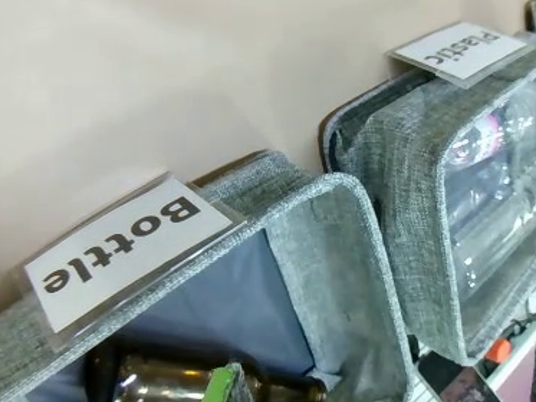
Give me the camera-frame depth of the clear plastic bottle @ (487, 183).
51.3 cm.
